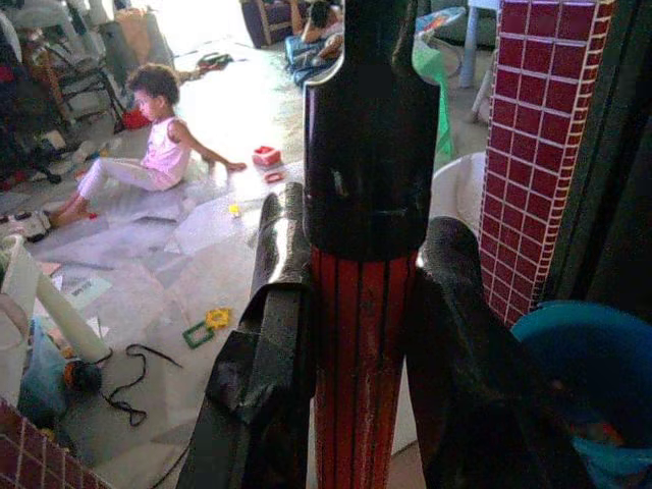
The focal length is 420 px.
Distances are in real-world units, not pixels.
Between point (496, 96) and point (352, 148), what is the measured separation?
75.3 cm

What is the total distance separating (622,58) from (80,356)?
128.1 centimetres

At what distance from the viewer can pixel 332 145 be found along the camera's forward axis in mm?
63

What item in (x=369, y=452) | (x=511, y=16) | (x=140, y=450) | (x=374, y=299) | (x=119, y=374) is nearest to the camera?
(x=374, y=299)

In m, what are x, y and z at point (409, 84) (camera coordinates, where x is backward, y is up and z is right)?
(-0.059, 0.023, 0.011)

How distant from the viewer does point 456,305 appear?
0.07 m

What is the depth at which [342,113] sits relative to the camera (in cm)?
6.2

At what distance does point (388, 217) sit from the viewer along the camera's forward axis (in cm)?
6.6

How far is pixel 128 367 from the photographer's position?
1.09 metres

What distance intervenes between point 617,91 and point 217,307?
1048 millimetres

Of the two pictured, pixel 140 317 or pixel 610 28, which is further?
pixel 140 317

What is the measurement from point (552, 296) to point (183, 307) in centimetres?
97.6

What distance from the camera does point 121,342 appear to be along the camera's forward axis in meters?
1.16

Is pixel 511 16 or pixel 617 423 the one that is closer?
pixel 511 16

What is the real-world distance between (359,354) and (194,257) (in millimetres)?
1420

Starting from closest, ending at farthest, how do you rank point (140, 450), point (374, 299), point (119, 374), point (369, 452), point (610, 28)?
point (374, 299) < point (369, 452) < point (610, 28) < point (140, 450) < point (119, 374)

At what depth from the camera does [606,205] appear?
0.74 m

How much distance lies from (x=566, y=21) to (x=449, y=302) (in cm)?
64.6

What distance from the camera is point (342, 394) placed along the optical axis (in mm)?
87

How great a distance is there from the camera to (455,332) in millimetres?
68

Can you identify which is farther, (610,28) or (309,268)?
(610,28)

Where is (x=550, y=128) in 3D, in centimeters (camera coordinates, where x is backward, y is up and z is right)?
(-64.6, 18.2, 34.7)

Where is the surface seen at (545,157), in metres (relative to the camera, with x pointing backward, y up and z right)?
(-0.675, 0.143, 0.354)
